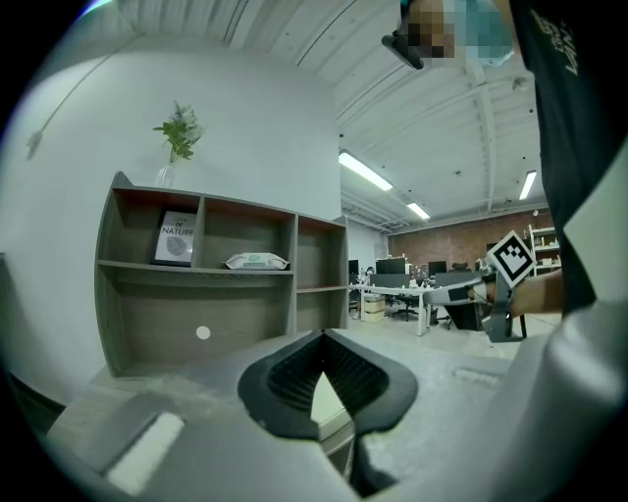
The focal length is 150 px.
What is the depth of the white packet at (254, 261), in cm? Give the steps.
Actual span ≈ 19.9 cm
Opposite edges: (226, 261), (287, 261)
Apparent span = 287 - 226 = 61 px
Distance = focal length * actual span / apparent span = 150 * 19.9 / 61 = 48.9 cm
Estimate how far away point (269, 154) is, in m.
0.62
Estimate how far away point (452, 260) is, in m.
3.95
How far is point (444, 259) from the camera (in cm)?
414.7
